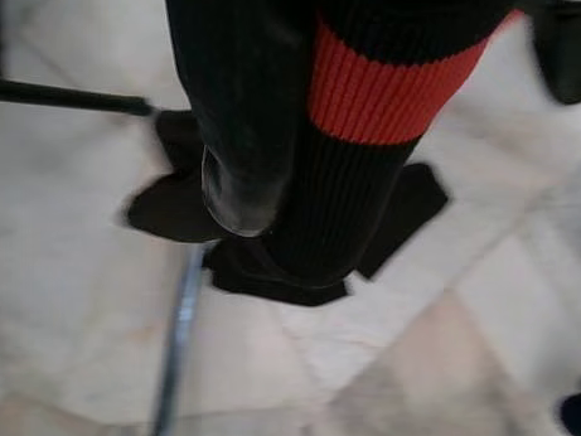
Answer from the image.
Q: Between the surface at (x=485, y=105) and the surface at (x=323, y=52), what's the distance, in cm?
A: Approx. 63.3 centimeters.
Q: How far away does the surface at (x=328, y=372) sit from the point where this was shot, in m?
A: Approx. 0.679 meters.
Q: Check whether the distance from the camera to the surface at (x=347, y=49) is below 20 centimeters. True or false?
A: True.
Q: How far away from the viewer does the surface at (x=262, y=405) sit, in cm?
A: Approx. 68.1 centimeters.
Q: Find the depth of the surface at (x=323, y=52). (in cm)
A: Approx. 6.6 centimeters.
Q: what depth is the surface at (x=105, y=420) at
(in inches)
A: Approx. 27.3 inches.
